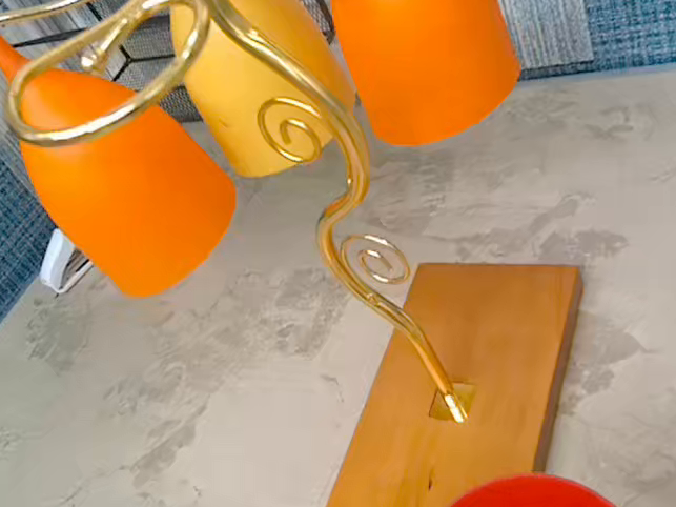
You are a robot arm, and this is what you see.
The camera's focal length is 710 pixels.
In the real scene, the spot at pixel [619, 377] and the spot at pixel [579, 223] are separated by 13.0 cm, point to point.
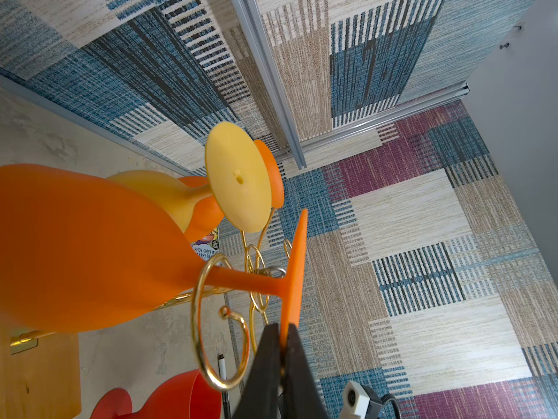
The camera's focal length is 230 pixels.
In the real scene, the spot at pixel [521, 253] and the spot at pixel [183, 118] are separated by 96.6 cm, point to point.
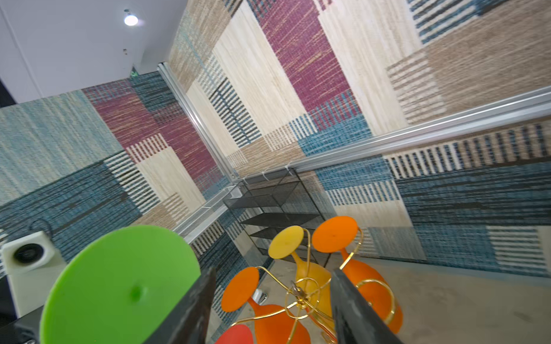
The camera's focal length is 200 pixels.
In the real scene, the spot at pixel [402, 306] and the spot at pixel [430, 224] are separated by 20.6 cm, point to point.
